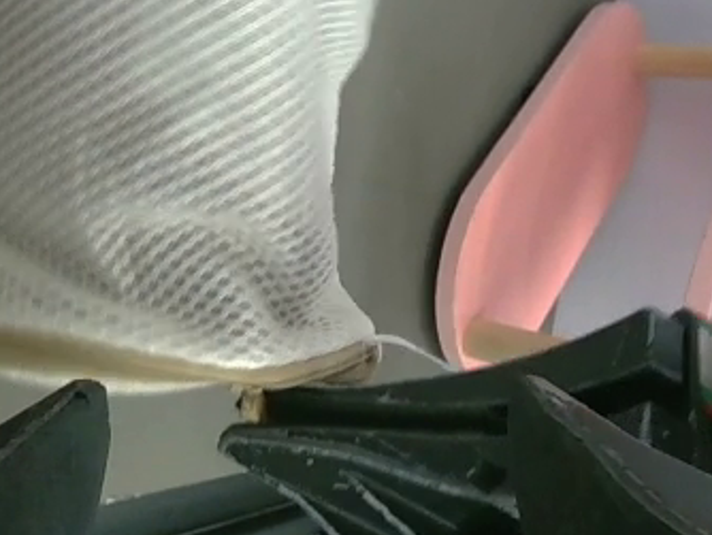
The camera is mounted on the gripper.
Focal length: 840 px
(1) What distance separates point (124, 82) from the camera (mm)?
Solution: 217 mm
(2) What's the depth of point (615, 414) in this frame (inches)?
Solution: 8 in
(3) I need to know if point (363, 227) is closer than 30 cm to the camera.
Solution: no
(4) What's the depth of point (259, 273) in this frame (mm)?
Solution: 230 mm
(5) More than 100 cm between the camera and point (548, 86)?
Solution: no
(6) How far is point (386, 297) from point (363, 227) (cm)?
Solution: 6 cm
